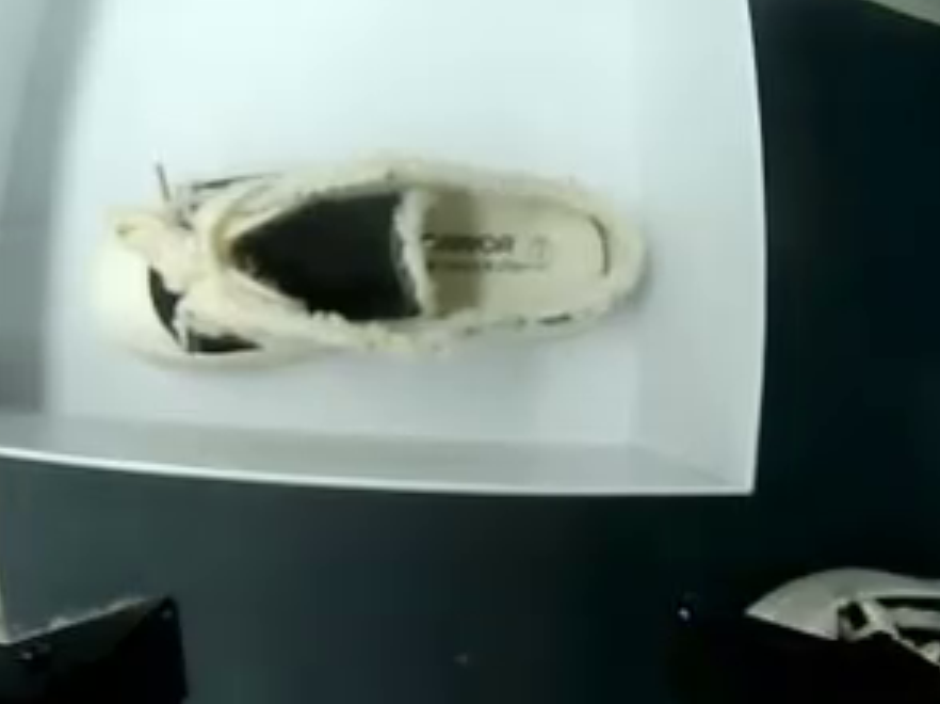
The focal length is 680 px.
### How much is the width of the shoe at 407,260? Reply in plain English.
Edge to edge, the shoe at 407,260 spans 7.4 centimeters.

